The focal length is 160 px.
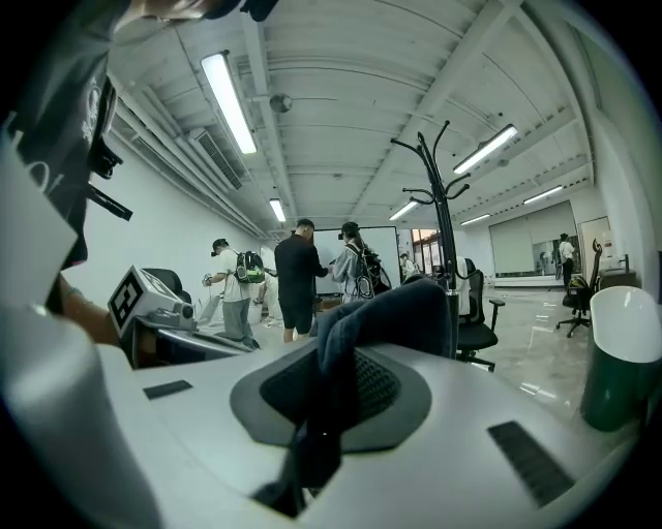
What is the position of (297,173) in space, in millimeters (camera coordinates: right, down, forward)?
(-641, -1589, 2581)

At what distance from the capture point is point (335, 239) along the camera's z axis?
2183 millimetres

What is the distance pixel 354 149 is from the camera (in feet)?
6.812

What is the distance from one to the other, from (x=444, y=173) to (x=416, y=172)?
2.018 ft

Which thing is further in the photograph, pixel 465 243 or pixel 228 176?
pixel 465 243

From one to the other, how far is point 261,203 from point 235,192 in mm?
712

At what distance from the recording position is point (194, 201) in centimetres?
205.5

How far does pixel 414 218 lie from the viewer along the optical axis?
4.348 meters

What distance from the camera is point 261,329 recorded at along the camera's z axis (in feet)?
9.901

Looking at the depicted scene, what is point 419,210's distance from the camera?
424.8 cm

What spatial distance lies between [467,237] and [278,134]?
5.861 m

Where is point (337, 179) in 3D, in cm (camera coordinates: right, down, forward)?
(10.1, -160.6, 287.6)

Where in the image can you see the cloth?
(388, 314)

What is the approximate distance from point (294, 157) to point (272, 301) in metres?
3.068

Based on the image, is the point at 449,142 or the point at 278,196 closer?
the point at 449,142

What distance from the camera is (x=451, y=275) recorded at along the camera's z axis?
1.766 ft

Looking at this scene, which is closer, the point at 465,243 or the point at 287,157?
the point at 287,157

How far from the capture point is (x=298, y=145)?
191.5cm
